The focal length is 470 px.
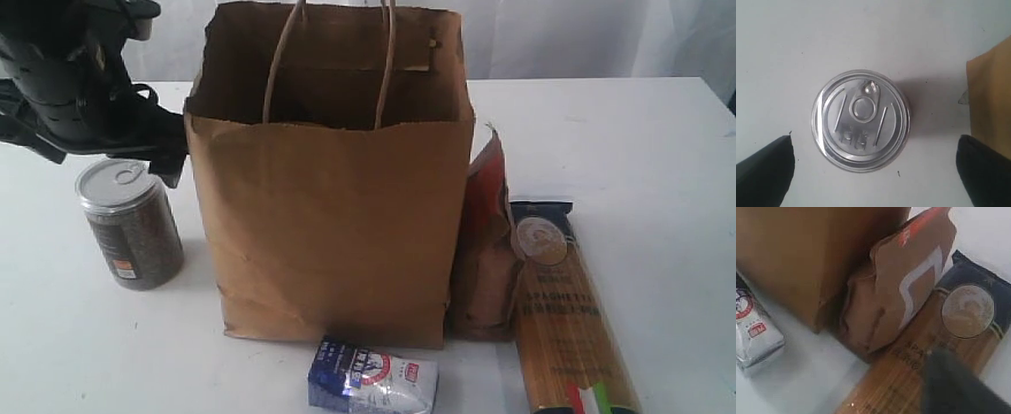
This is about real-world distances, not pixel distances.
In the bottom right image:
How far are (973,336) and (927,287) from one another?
75 mm

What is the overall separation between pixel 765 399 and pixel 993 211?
1.202ft

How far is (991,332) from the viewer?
1.606 feet

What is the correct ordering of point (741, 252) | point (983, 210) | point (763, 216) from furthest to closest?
point (983, 210) > point (741, 252) > point (763, 216)

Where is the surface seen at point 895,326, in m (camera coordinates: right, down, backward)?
(0.021, 0.014, -0.447)

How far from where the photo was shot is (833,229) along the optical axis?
0.35 meters

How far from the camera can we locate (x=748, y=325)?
1.462 ft

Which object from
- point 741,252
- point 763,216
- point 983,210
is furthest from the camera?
point 983,210

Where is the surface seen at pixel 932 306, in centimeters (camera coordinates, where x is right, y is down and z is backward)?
(6.2, -0.5, -50.3)

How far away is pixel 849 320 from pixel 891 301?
6.8 centimetres

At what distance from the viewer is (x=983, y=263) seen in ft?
1.86

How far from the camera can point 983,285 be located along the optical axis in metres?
0.52

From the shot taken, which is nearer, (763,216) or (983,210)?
(763,216)

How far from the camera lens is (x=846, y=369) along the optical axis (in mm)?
484

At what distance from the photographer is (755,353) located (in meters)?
0.44

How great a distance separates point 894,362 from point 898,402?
4.0 centimetres

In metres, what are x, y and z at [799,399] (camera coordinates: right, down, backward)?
(-0.072, 0.086, -0.463)

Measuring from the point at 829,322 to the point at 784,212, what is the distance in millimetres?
173

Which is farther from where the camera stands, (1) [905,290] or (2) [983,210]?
(2) [983,210]

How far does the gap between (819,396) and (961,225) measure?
10.98 inches

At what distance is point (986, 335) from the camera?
487mm

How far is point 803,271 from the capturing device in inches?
16.18
